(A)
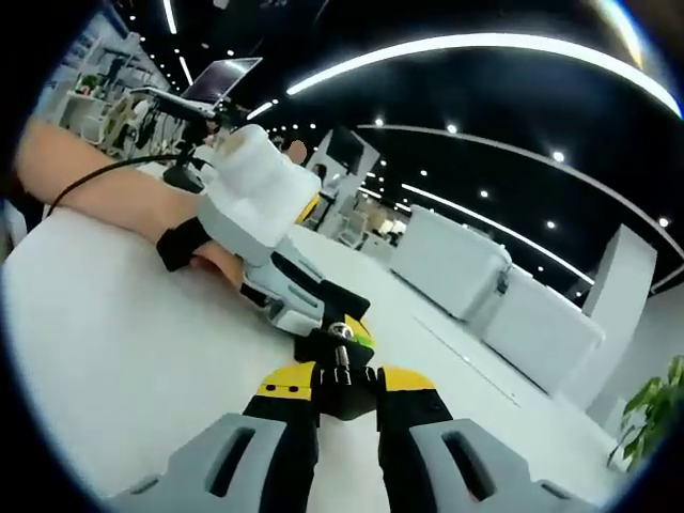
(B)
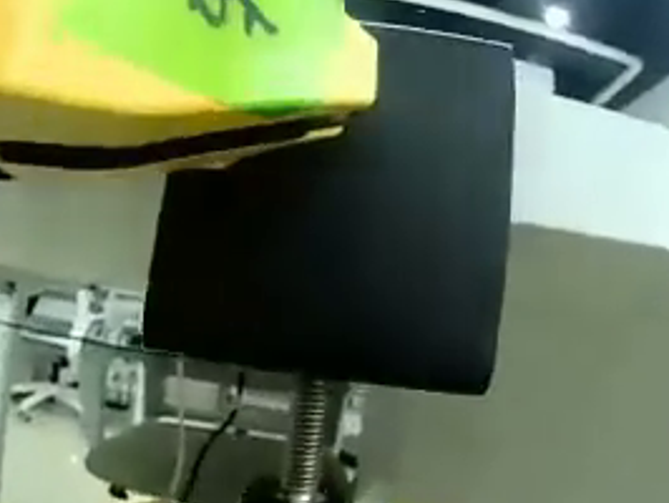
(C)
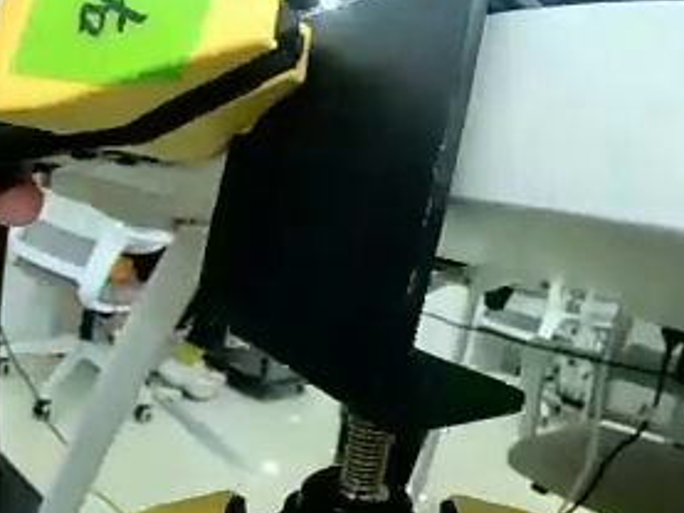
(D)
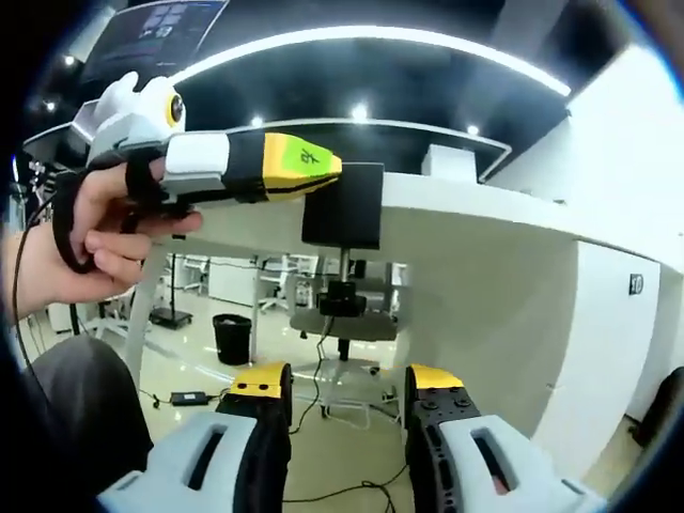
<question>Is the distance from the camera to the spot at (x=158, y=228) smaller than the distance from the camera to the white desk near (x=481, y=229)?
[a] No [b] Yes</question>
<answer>b</answer>
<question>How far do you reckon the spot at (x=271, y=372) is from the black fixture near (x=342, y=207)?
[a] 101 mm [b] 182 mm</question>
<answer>a</answer>
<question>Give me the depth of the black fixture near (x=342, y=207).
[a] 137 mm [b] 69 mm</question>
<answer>a</answer>
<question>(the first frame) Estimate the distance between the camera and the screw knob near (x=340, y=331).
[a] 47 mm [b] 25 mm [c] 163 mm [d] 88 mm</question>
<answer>c</answer>
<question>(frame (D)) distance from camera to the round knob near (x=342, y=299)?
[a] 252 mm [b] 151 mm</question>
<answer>b</answer>
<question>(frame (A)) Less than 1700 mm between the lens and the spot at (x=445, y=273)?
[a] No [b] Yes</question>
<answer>b</answer>
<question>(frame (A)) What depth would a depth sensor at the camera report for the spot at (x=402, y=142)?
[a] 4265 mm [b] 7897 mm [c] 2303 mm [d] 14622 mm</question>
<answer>a</answer>
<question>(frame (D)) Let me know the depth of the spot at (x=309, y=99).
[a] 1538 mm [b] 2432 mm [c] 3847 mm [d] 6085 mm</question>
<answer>b</answer>
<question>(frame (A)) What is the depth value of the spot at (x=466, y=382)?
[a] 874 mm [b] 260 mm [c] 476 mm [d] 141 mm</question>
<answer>b</answer>
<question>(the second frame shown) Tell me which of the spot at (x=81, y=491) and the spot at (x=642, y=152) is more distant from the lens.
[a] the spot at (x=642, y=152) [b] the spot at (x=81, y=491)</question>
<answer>b</answer>
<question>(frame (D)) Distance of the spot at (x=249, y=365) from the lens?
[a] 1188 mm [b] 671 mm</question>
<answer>a</answer>
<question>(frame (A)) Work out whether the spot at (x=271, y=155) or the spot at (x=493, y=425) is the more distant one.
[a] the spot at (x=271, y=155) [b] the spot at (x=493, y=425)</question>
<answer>b</answer>
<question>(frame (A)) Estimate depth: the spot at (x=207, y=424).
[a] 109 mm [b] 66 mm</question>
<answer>b</answer>
